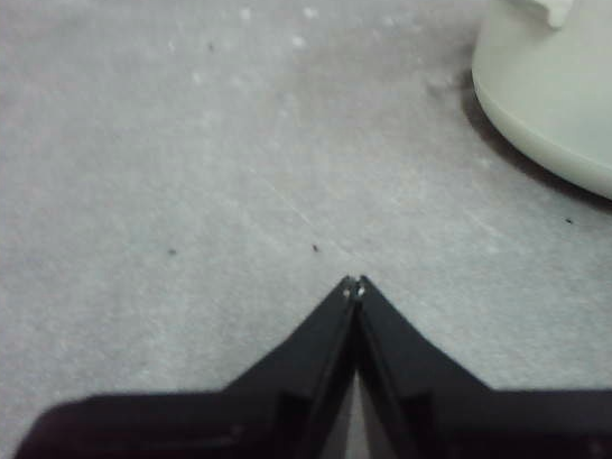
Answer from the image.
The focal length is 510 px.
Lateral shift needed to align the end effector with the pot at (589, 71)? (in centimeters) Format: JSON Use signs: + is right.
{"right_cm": 11.7}
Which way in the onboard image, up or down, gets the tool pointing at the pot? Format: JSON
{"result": "up"}
